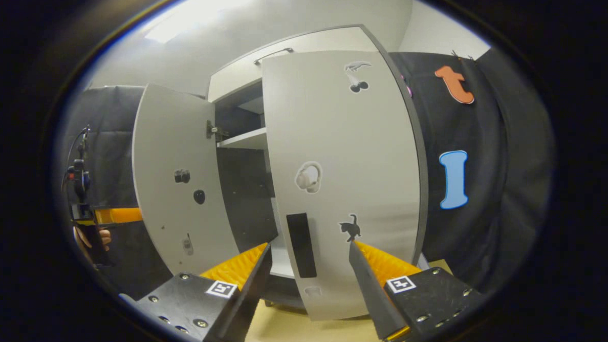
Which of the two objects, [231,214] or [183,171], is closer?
[183,171]

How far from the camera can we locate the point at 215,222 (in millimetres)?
392

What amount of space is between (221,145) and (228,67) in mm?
309

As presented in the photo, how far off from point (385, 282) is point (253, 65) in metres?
0.547

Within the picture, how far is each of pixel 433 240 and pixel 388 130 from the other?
2.313ft

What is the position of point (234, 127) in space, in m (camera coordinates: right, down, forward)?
(-0.244, -0.174, 0.523)

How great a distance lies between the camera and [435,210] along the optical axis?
0.531 meters

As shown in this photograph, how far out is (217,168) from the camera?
43.6cm

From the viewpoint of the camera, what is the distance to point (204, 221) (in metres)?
0.358

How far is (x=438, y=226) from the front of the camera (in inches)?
20.32

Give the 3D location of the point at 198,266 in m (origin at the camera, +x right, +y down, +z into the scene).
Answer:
(-0.275, 0.274, 0.289)

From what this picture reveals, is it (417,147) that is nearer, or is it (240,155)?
(417,147)

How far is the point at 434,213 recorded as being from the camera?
53.6 cm

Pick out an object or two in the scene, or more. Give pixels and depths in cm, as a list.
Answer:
- shelf [244, 138]: 41.8 cm

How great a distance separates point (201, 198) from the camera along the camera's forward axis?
36.5 cm

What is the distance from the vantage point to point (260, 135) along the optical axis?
409 millimetres

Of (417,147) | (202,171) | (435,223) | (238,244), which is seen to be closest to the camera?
(417,147)

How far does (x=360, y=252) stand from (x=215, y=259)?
1.406 feet
